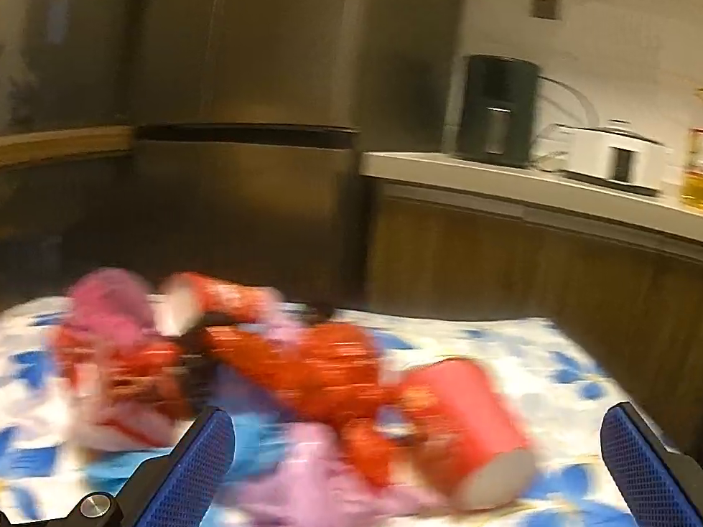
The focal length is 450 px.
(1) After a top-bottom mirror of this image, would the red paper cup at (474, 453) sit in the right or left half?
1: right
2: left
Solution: 1
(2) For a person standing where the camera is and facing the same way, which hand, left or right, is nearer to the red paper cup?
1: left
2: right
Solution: 2
